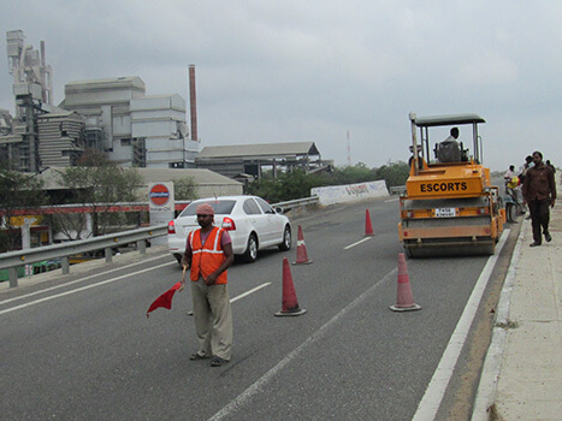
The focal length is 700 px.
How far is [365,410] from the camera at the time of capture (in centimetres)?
530

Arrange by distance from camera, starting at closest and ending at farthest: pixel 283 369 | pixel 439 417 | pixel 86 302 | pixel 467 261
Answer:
pixel 439 417
pixel 283 369
pixel 86 302
pixel 467 261

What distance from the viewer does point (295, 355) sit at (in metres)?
7.01

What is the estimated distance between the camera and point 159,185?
21582 millimetres

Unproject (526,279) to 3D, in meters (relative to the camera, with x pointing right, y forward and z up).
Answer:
(3.63, 10.50, -1.02)

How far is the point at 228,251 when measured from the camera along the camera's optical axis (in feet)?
22.6

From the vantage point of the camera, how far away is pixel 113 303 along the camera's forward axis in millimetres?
10842

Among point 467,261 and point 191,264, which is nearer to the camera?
point 191,264

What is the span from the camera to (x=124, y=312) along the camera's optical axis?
10027 mm

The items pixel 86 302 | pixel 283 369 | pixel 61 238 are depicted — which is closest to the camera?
pixel 283 369

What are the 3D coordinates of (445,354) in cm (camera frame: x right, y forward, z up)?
(159, 684, -139)

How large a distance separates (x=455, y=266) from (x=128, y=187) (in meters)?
53.3

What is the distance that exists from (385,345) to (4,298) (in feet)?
24.9

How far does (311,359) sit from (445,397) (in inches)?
64.2

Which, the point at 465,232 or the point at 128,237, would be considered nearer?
the point at 465,232

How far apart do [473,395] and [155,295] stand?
273 inches

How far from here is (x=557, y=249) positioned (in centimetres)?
1376

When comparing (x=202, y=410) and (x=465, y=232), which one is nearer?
(x=202, y=410)

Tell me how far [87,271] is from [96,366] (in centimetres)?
922

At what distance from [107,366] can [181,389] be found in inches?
47.8

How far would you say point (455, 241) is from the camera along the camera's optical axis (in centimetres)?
1399

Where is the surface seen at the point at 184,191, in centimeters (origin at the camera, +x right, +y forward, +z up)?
(-993, 7247, 192)

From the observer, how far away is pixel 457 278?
11.6 metres
